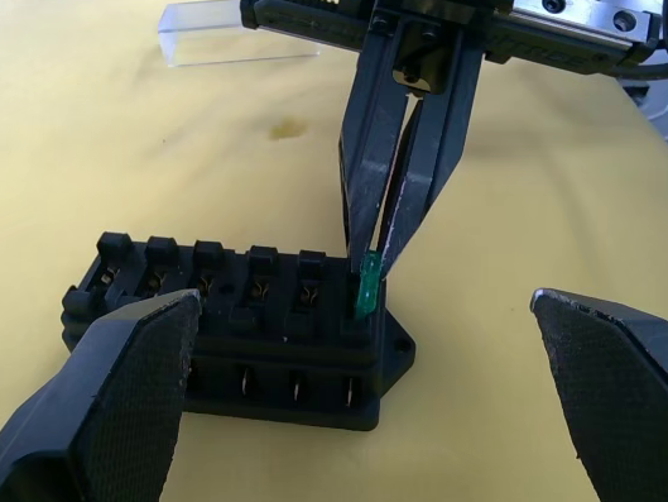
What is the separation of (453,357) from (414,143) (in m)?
0.066

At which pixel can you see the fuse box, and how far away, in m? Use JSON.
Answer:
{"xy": [245, 334], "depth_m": 0.130}

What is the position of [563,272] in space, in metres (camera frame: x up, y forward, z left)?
(-0.008, 0.176, -0.081)

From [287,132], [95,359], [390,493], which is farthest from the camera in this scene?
[287,132]

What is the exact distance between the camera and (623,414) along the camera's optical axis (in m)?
0.074

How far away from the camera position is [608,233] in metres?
0.191

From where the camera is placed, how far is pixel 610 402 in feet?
0.252

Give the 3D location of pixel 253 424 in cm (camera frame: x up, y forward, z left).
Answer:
(-5.0, 14.1, 2.4)

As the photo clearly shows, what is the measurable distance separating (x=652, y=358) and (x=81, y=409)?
7.7 cm

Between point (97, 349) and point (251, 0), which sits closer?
point (97, 349)

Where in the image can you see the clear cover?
(220, 30)

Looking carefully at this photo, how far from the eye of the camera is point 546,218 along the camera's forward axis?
0.195 m

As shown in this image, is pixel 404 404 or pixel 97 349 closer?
pixel 97 349

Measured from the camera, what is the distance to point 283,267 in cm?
14.7

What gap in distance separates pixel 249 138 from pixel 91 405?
0.619ft

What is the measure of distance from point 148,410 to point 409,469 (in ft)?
0.272

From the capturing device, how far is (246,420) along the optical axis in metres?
0.141

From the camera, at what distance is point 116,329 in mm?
74

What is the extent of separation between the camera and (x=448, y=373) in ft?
0.492
